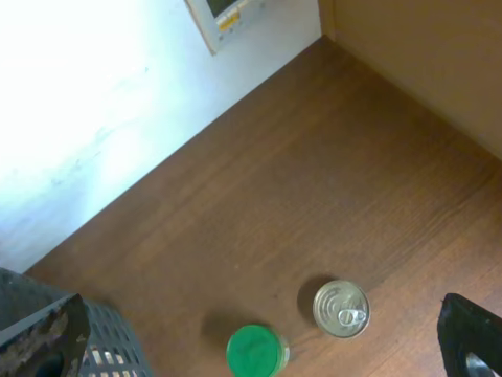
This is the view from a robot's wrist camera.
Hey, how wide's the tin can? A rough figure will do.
Approx. 3 in
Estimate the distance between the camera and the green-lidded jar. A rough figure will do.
Approx. 16 in
